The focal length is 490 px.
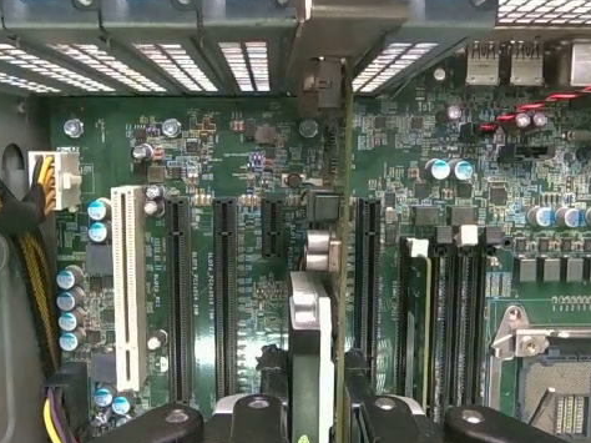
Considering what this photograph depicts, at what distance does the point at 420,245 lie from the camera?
7.78 inches

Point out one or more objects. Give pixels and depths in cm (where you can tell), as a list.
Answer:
- gpu [312,321]
- motherboard [225,160]: 21.0 cm

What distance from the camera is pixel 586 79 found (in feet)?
0.606

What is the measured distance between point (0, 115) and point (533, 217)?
0.221m

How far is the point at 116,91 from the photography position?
19.2 cm

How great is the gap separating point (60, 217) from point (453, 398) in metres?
0.192

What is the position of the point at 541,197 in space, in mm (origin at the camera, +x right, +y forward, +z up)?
(108, 217, 11)

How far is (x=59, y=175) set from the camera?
185 mm

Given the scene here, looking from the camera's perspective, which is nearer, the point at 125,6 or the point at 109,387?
the point at 125,6

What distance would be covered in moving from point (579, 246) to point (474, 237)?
0.058m

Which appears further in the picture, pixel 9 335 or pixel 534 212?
pixel 534 212

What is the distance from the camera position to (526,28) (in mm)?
173

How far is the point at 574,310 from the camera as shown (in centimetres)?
22.4

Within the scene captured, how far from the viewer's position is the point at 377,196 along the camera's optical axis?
0.215m

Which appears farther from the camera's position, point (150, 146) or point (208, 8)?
point (150, 146)

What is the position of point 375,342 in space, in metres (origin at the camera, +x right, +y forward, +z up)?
(0.035, 0.220, -0.053)

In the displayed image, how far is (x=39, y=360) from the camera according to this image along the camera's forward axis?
0.698 ft
